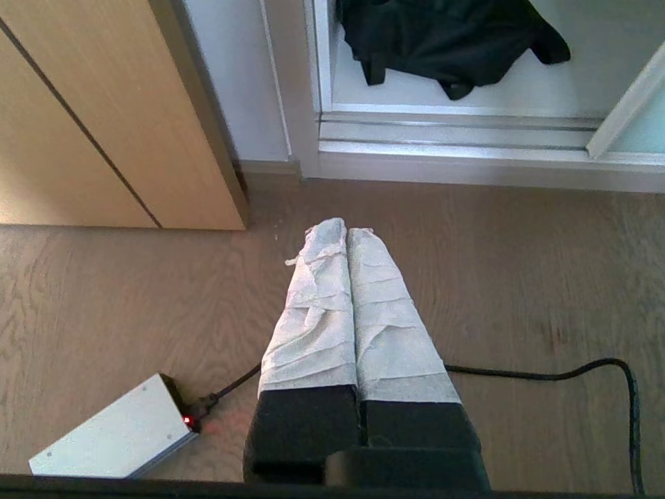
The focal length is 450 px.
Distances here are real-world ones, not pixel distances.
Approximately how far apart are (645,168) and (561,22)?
13.22 inches

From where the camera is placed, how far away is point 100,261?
79.1 centimetres

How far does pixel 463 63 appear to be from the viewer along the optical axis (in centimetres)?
79.7

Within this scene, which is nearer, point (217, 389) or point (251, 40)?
point (251, 40)

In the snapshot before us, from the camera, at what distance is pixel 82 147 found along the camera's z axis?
1.901ft

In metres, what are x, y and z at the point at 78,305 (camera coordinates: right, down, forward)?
(-0.447, 0.098, 0.755)

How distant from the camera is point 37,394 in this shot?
689 millimetres

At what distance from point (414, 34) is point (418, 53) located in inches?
1.33

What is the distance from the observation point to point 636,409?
68.1cm

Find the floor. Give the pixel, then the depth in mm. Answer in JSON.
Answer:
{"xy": [29, 312], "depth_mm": 748}

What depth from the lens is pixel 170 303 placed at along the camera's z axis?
2.483 ft

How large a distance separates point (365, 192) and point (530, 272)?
0.318 m

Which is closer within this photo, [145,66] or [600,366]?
[145,66]

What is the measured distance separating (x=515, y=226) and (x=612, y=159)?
18.8cm

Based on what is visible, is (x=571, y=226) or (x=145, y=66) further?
(x=571, y=226)

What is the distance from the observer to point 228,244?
0.807 m

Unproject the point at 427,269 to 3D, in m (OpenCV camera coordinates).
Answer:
(0.162, 0.034, 0.783)

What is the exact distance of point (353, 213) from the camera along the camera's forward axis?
0.834 m
